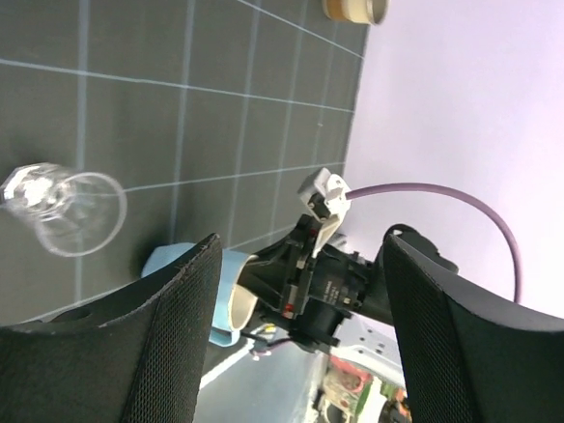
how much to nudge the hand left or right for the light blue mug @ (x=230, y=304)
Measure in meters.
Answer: The lateral shift required before the jaws line up with the light blue mug @ (x=230, y=304) is 0.072 meters to the left.
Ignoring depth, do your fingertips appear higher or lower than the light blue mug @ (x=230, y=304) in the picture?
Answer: In the picture, the fingertips appear higher than the light blue mug @ (x=230, y=304).
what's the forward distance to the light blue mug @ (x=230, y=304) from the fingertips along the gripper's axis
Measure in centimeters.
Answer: Looking down the gripper's axis, the fingertips are behind the light blue mug @ (x=230, y=304) by 6.9 centimeters.
